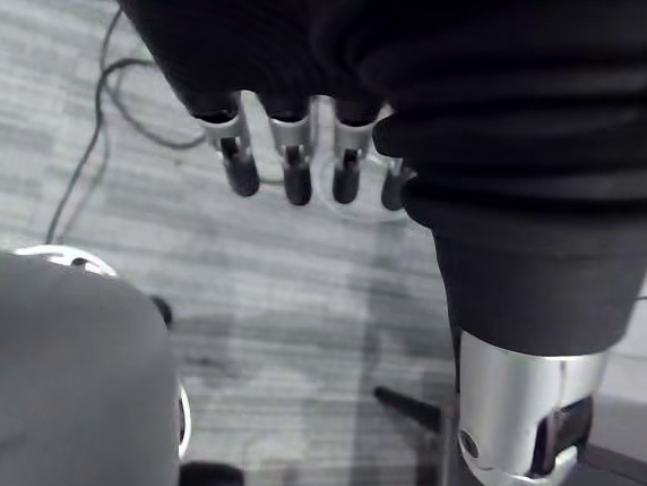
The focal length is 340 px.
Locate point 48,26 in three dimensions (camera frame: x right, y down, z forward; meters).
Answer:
(-0.424, -0.332, 0.543)

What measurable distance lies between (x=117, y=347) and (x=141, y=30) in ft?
0.525

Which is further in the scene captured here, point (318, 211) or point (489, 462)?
point (318, 211)

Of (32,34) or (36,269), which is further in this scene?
(32,34)

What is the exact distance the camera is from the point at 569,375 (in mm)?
66

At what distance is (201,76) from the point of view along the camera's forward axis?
8.0cm

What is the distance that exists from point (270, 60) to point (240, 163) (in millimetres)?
95

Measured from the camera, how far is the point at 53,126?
1.711 ft

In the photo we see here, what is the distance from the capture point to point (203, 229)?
1.892ft

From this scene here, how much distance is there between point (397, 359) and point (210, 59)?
0.686 metres

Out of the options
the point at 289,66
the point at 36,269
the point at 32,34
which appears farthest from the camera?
the point at 32,34

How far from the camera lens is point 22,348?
0.457ft

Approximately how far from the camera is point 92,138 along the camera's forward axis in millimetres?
537

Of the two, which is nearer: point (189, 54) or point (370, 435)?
point (189, 54)

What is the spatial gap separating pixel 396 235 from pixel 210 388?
0.458m

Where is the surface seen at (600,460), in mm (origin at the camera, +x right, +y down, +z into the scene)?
(215, 169, 250)

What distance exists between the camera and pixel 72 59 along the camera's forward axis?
547 mm

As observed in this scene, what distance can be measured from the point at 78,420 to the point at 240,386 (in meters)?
0.446

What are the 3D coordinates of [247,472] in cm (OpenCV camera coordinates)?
(-12.6, 37.9, 54.0)

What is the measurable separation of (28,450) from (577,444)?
18.4 centimetres

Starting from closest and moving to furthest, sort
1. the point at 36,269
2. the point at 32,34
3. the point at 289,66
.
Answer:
the point at 289,66 < the point at 36,269 < the point at 32,34

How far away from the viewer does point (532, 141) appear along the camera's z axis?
47mm

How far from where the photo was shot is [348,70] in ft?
0.224
